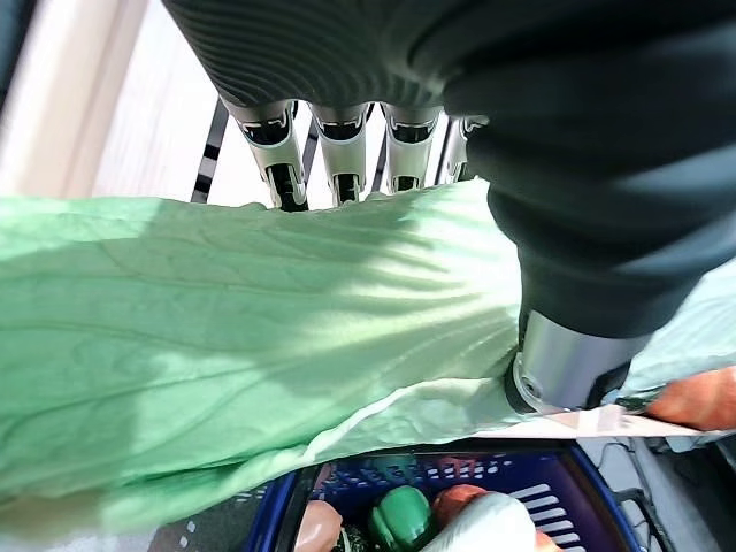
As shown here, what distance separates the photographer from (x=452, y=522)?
1.235 feet

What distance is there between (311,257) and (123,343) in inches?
2.62

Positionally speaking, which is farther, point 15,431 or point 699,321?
point 699,321

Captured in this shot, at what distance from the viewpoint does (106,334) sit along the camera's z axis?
4.59 inches

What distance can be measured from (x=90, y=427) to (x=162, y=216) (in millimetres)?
70

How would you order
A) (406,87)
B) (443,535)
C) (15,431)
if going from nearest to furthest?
(406,87) → (15,431) → (443,535)

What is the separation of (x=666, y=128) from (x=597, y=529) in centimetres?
58.9

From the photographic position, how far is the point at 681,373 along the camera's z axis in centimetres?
14.1

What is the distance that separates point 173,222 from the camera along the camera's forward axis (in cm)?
12.6

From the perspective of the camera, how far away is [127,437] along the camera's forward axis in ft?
0.368

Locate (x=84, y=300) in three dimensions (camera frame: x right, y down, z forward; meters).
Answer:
(-0.094, 0.001, 0.116)

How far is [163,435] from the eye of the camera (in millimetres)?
114

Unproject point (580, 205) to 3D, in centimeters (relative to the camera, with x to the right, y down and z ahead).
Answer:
(2.9, -1.3, 5.2)

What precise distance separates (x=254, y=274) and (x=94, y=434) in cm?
6.8

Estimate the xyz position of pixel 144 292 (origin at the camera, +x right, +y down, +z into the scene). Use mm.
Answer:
(-78, -2, 122)

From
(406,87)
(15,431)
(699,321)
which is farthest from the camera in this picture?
(699,321)

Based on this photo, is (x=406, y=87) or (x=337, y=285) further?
(x=337, y=285)

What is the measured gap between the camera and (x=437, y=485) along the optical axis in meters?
0.490

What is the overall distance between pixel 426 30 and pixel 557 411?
3.57 inches

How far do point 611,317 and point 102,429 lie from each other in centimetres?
13.9

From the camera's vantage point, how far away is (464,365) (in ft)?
0.400

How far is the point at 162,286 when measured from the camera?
12.3cm
